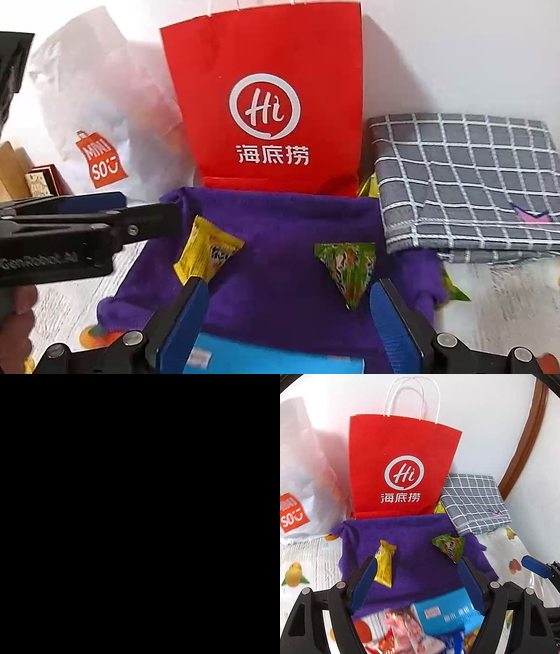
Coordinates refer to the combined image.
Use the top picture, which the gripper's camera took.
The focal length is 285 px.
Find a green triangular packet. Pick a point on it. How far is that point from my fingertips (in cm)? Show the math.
Where the fingertips would meet: at (290, 286), depth ≈ 12.9 cm
Green triangular packet: at (350, 268), depth ≈ 26.8 cm
Forward = object depth - fingertip depth = 26.8 - 12.9 = 13.9 cm
Right of the fingertips ≈ 5.9 cm
Down from the fingertips ≈ 2.2 cm
Straight-line distance = sqrt(forward^2 + right^2 + down^2) = sqrt(13.9^2 + 5.9^2 + 2.2^2) = 15.3 cm
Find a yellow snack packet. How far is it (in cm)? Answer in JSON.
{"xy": [206, 247], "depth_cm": 30.3}
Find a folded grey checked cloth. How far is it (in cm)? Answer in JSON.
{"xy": [472, 184], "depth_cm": 32.6}
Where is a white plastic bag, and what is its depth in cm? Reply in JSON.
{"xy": [107, 115], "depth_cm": 30.7}
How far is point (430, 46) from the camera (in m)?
0.33
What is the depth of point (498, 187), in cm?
32.7
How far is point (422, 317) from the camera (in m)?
0.08
